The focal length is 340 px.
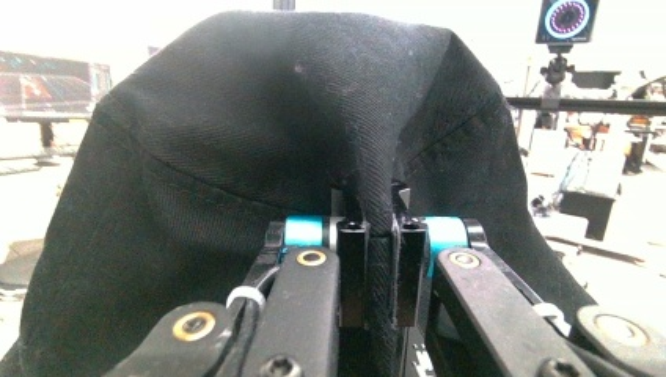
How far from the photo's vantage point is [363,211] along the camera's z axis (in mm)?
88

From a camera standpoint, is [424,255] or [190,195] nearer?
[424,255]

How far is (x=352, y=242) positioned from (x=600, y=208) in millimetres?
2639

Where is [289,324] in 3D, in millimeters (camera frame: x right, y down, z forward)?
(-7, 22, 56)

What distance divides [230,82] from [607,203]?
264.8 centimetres

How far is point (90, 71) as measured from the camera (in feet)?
5.601

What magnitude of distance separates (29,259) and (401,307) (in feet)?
4.687

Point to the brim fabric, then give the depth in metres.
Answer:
(376, 259), 0.086 metres

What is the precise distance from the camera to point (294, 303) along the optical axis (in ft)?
0.198

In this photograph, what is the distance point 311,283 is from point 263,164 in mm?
56

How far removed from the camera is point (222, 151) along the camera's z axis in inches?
4.56

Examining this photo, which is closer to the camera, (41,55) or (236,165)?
(236,165)

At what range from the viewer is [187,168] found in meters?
0.107

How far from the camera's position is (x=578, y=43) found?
0.840 meters

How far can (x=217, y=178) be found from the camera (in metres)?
0.112

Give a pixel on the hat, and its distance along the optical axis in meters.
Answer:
[259,150], 0.116 meters

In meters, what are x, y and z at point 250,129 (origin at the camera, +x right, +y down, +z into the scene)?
(-0.027, -0.019, 0.111)

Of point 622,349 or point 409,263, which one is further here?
point 409,263

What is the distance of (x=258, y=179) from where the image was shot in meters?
0.112
